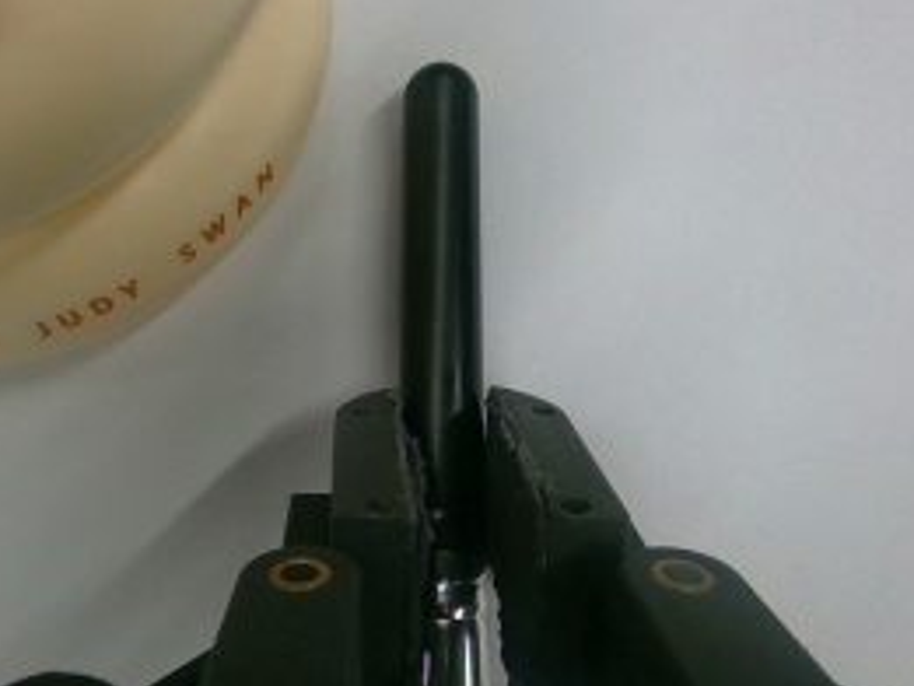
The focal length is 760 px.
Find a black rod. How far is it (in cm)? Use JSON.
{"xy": [442, 204], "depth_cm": 9.3}
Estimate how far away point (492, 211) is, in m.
0.121
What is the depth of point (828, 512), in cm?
11.1
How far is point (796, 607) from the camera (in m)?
0.109
